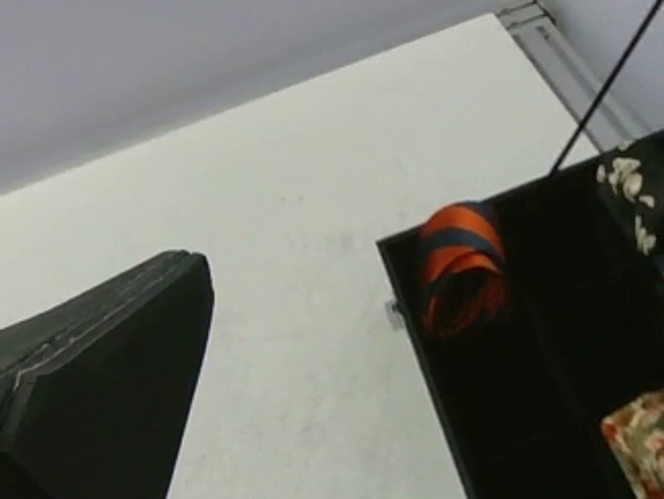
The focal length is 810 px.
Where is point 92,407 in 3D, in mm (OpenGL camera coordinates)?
(-29, -19, -106)

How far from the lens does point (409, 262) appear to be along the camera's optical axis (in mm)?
562

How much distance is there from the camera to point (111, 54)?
810mm

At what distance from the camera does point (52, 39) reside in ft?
2.585

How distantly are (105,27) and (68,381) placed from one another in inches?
29.49

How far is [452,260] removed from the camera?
1.736ft

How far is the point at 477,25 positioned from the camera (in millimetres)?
829

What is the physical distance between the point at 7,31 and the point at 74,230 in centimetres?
19.5

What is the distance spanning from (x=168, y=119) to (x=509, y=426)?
0.528 meters

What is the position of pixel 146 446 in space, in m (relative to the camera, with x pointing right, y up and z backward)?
(-0.026, -0.028, -0.124)

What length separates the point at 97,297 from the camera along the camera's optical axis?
0.119 meters

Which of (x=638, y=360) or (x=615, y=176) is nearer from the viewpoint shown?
(x=638, y=360)

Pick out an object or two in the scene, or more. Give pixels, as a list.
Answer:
- dark patterned tie (658, 195)

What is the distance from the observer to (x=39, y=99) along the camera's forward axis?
0.833 metres

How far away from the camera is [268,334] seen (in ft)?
2.142

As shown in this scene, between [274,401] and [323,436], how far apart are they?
0.050 meters

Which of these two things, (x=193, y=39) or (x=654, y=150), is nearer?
(x=654, y=150)

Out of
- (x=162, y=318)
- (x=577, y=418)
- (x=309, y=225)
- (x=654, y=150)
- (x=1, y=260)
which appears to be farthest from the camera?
(x=1, y=260)
